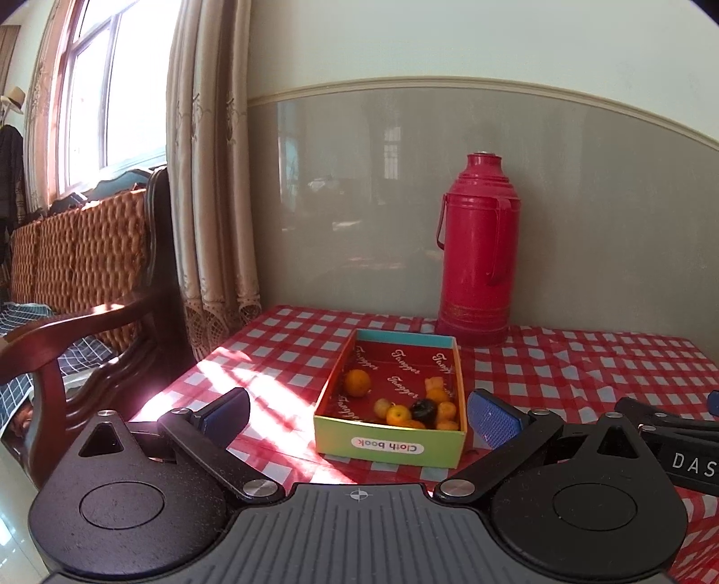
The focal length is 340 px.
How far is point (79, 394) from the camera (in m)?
0.549
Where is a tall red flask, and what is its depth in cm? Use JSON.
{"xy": [480, 205], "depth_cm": 52.0}
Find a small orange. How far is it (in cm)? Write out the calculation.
Location: (358, 382)
Edges: (343, 383), (371, 383)
Apparent span = 371 - 343 = 28 px
Physical span ~ 3.8 cm
Distance = focal length * physical span / apparent span = 340 * 3.8 / 28 = 46.1 cm
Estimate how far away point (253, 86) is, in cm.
70.7
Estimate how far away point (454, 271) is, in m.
0.600
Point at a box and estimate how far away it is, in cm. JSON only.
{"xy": [398, 361], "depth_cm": 55.2}
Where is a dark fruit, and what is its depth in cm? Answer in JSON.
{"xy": [423, 410], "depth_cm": 38.7}
